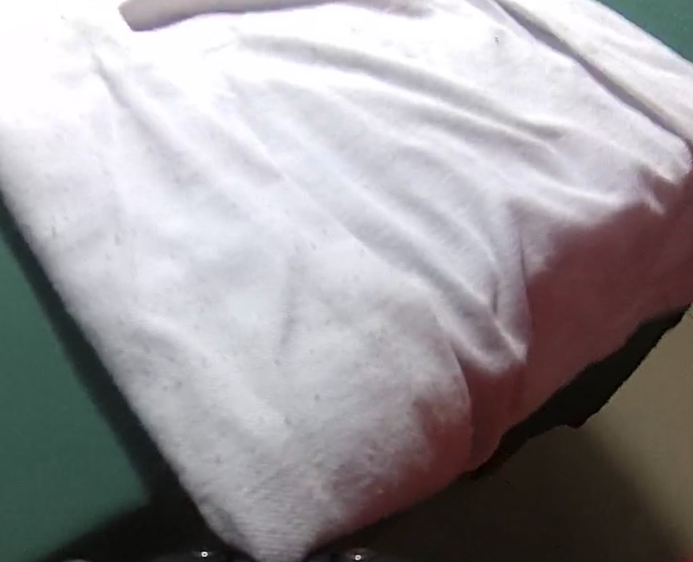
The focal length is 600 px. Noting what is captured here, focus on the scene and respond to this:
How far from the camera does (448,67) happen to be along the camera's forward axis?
237mm

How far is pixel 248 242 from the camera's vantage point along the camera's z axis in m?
0.165

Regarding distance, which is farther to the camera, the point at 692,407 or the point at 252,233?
the point at 692,407

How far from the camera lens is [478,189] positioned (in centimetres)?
19.2

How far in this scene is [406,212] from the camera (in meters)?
0.188

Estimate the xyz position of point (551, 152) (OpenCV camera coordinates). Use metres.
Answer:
(0.075, -0.049, 0.209)

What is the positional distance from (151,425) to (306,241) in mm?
66

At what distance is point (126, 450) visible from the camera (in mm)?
139

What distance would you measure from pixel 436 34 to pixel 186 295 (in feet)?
0.567

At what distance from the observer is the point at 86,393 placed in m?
0.147

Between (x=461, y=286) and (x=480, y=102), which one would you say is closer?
(x=461, y=286)

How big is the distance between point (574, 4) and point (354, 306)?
0.749 ft

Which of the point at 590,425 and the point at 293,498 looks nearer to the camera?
the point at 293,498

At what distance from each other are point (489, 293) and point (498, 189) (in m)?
0.039

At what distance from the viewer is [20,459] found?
0.135 metres

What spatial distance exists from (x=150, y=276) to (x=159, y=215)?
2.3 centimetres

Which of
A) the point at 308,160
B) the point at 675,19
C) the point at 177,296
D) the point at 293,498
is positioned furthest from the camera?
the point at 675,19

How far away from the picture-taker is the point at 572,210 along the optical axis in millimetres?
193

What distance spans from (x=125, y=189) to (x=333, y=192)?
0.212ft

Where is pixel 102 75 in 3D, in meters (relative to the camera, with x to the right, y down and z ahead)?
(-0.093, -0.084, 0.213)

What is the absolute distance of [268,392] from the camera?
0.138 meters

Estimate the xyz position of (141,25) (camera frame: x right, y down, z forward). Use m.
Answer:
(-0.090, -0.120, 0.245)

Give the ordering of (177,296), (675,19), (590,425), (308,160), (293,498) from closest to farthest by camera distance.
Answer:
(293,498), (177,296), (308,160), (675,19), (590,425)
